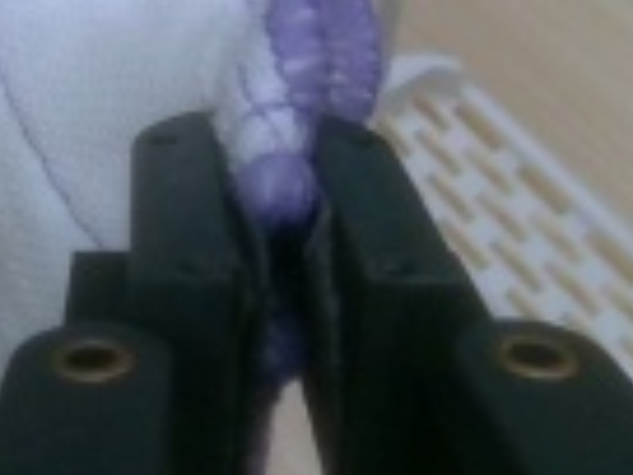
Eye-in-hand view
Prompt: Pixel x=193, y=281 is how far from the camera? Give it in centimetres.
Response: 7.4

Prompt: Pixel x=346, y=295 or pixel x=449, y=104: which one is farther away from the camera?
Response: pixel x=449, y=104

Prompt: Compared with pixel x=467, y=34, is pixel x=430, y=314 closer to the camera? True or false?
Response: true

